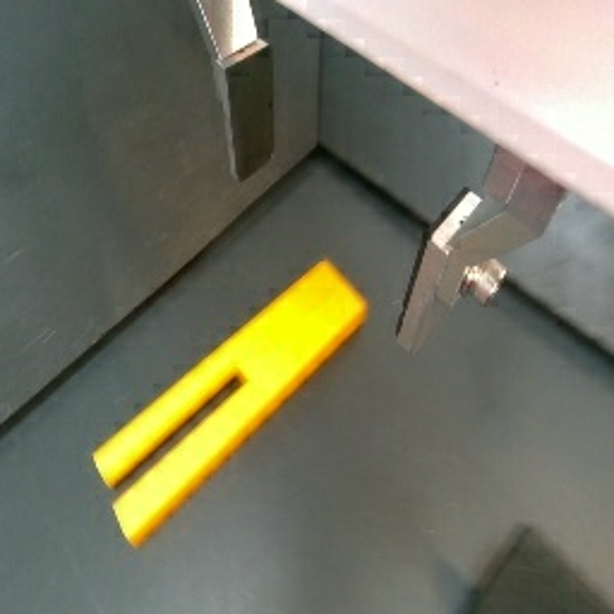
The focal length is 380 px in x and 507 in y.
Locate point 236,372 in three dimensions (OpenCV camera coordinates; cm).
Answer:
(-3.4, 2.6, 20.4)

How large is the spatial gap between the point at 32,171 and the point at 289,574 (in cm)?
19.8

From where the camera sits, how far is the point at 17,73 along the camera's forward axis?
188 mm

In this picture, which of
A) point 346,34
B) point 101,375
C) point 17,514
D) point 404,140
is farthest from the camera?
point 404,140

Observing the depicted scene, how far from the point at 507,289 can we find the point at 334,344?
4.98 inches

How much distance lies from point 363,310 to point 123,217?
5.76 inches

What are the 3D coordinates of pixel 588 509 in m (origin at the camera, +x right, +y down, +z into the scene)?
(0.143, 0.075, 0.185)

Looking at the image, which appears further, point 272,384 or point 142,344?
point 142,344

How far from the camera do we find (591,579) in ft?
0.56

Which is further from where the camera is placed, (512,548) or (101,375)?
(101,375)

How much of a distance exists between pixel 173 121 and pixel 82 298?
0.10m

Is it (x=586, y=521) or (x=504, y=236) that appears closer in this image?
(x=504, y=236)

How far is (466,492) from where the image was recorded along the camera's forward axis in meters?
0.19

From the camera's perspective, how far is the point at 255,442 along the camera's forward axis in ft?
0.64

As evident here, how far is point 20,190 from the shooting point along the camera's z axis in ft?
0.62

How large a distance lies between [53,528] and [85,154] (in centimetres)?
14.5

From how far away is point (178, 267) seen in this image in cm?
23.8

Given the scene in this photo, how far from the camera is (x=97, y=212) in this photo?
21.1cm

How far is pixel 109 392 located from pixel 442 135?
24.6cm

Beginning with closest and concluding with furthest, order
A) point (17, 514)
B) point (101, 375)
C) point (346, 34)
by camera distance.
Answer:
point (346, 34)
point (17, 514)
point (101, 375)

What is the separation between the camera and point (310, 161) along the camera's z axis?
0.30 m

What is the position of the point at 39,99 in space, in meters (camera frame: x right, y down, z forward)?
(-0.136, -0.082, 0.194)

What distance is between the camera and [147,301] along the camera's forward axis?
0.24 metres
